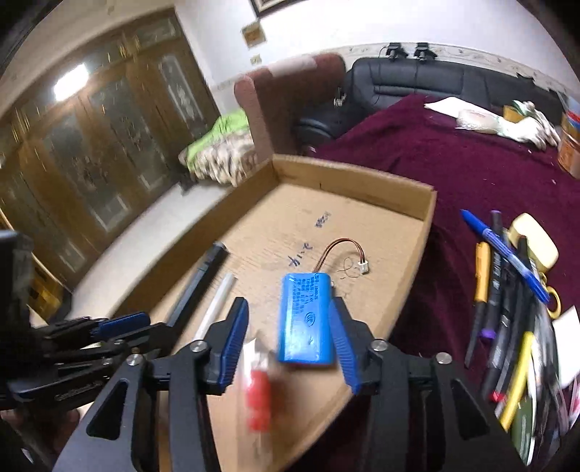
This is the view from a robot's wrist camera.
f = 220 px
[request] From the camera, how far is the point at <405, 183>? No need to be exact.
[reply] Around 0.2 m
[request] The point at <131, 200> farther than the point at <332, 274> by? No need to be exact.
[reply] Around 2.1 m
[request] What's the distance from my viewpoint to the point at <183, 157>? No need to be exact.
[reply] Around 2.1 m
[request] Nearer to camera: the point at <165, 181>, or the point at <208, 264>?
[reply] The point at <208, 264>
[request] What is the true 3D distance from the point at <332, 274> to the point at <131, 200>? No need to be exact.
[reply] Around 3.0 m
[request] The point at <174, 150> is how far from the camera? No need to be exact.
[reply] Around 2.5 m
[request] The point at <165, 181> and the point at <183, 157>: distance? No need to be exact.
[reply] Around 0.6 m
